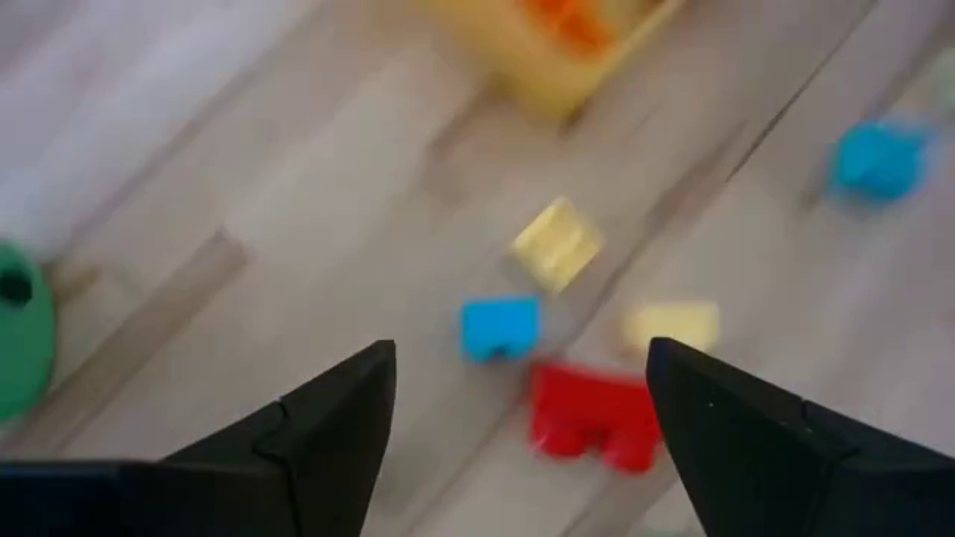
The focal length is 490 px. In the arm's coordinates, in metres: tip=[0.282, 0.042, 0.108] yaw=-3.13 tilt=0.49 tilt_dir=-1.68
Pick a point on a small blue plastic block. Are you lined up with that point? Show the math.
Small blue plastic block: at (500, 324)
Going straight down, the gripper lands at: (492, 349)
Gap right in the image ~ 0.003 m
Gap up in the image ~ 0.011 m
Image right, in the arm's axes = (cos(yaw), sin(yaw)) = (cos(-3.13), sin(-3.13)) = (-1.000, -0.012)
Image up, in the arm's axes = (-sin(yaw), cos(yaw)) = (0.012, -1.000)
Move = gap right * image right + gap up * image up = 0.003 * (-1.000, -0.012) + 0.011 * (0.012, -1.000) = (-0.003, -0.011) m
New position = tip + move = (0.282, 0.042) + (-0.003, -0.011) = (0.279, 0.031) m
Distance to move = sqrt((-0.003)**2 + (-0.011)**2) = 0.011 m
Lined up (within 0.02 m)? 0.011 < 0.02, so yes
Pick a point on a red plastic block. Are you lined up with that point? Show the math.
Red plastic block: at (599, 413)
Going straight down, the gripper lands at: (492, 349)
Gap right in the image ~ 0.045 m
Gap up in the image ~ -0.027 m
Image right, in the arm's axes = (cos(yaw), sin(yaw)) = (cos(-3.13), sin(-3.13)) = (-1.000, -0.012)
Image up, in the arm's axes = (-sin(yaw), cos(yaw)) = (0.012, -1.000)
Move = gap right * image right + gap up * image up = 0.045 * (-1.000, -0.012) + (-0.027) * (0.012, -1.000) = (-0.045, 0.026) m
New position = tip + move = (0.282, 0.042) + (-0.045, 0.026) = (0.237, 0.068) m
Distance to move = sqrt((-0.045)**2 + 0.026**2) = 0.052 m
Lined up (within 0.02 m)? 0.052 >= 0.02, so no
